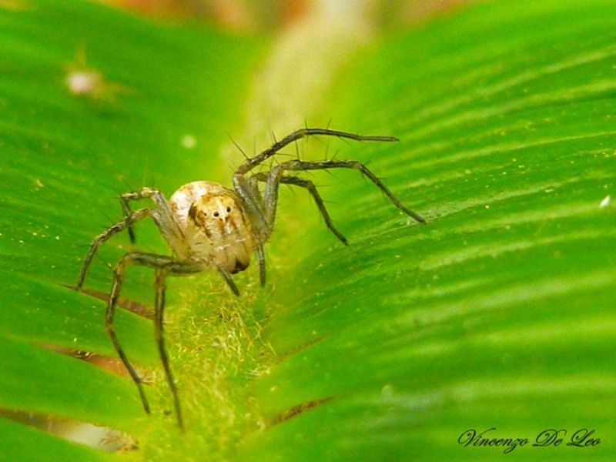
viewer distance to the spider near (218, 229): 5.6 cm.
